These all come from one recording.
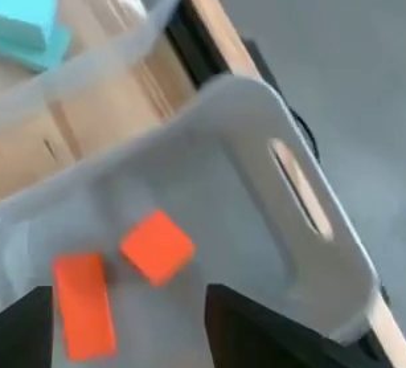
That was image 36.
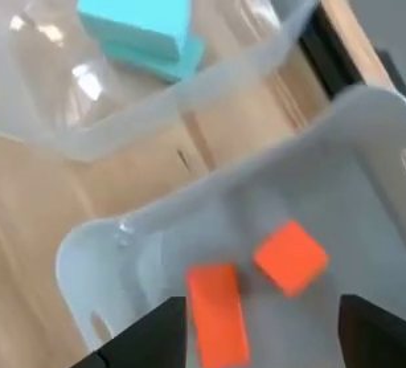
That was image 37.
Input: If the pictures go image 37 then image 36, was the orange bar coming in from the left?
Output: No.
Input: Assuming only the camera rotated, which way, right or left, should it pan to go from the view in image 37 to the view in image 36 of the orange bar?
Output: Right.
